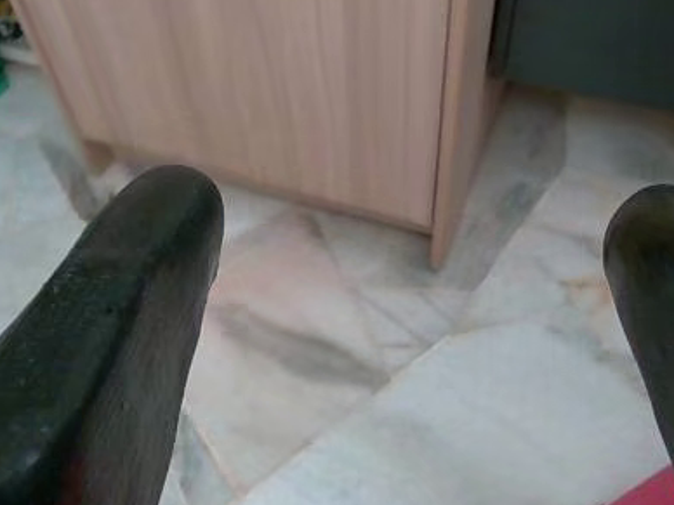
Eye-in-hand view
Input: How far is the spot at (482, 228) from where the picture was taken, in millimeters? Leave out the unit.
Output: 1006
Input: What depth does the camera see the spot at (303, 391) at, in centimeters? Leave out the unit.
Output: 86.7
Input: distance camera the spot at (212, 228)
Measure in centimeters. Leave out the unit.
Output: 10.3
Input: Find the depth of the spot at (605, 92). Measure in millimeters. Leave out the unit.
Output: 833
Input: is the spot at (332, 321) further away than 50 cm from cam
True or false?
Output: True.
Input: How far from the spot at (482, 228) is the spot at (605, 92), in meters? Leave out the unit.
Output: 0.263
